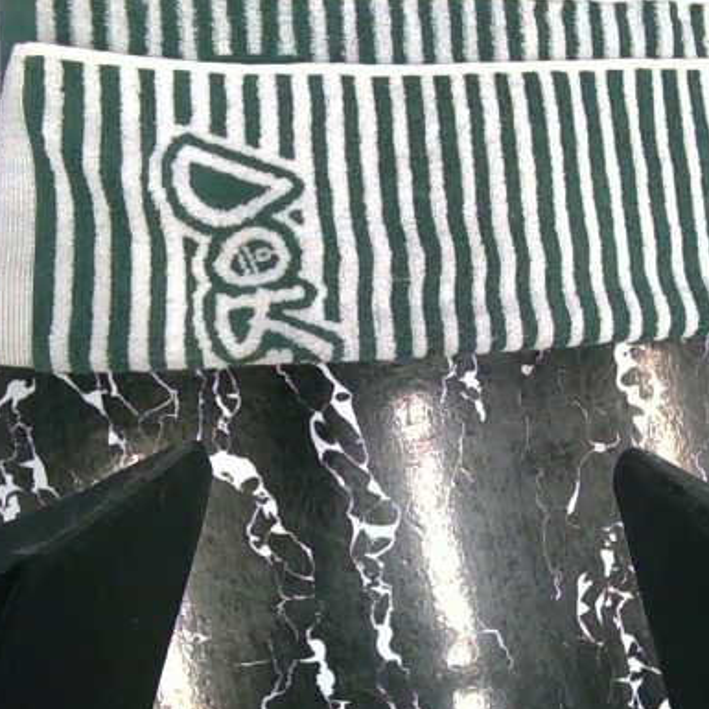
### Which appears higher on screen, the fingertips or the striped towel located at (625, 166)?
the striped towel located at (625, 166)

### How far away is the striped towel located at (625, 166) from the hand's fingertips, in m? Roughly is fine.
0.30

